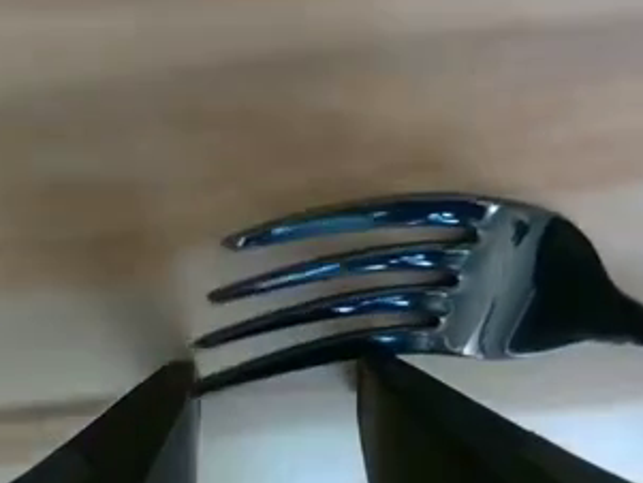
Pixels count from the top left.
Operator: Estimate, in the real 3D scene, the distance from the surface at 146,407 to the surface at 601,302.
Robot: 2.6 inches
Operator: How far away from the viewer does the surface at 601,302 sit?
Robot: 4.2 inches
Operator: Tell me how far into the scene the surface at 82,364 sits, measured from the camera.
Robot: 4.1 inches
Operator: does the surface at 490,182 sit closer to the lens than the surface at 146,407 does
Robot: no
Operator: So is the surface at 50,281 further from the camera than 4.9 inches, would you say?
Robot: no
Operator: What depth does the camera see the surface at 426,9 at?
Robot: 3.6 inches
Operator: Give me the depth of the surface at 306,101.
Robot: 3.7 inches
